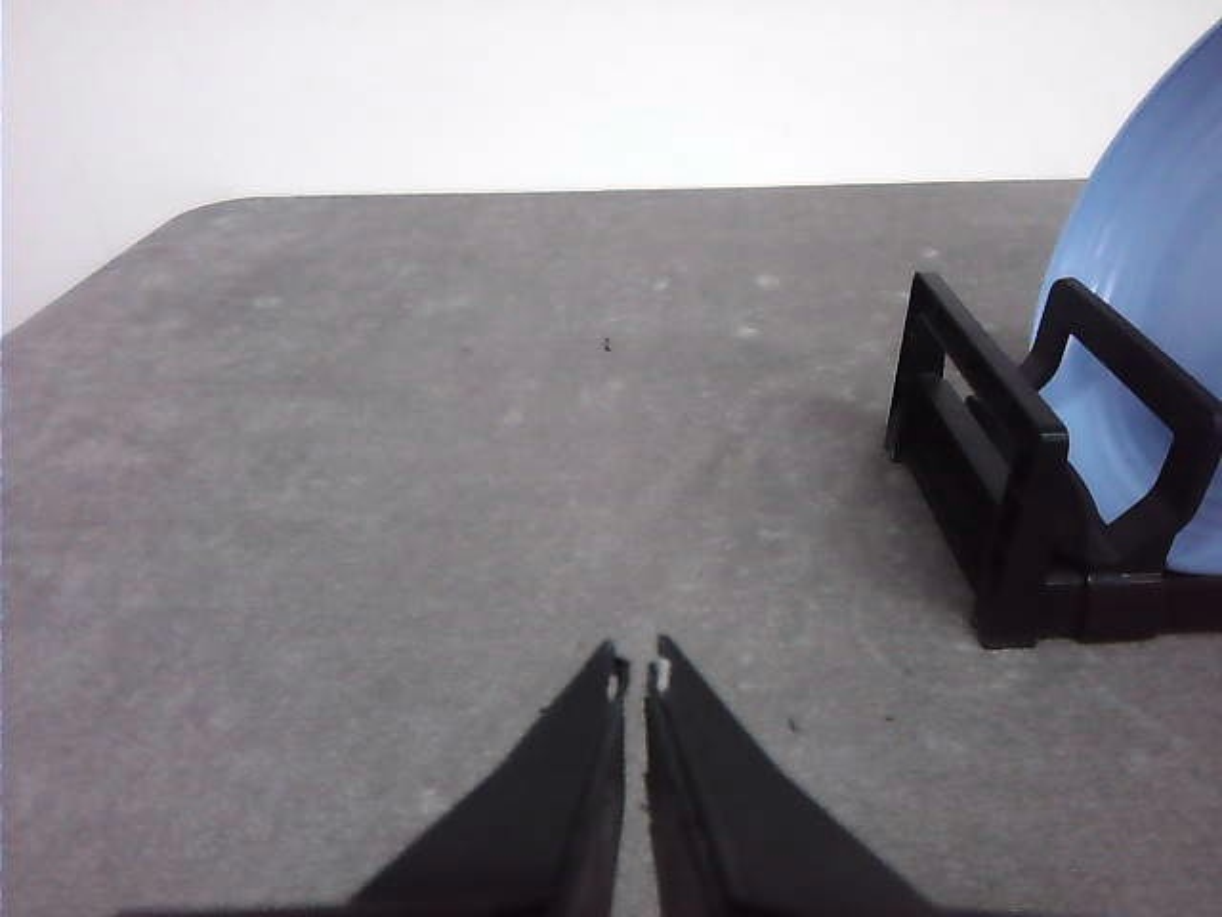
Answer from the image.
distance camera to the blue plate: 34.7 centimeters
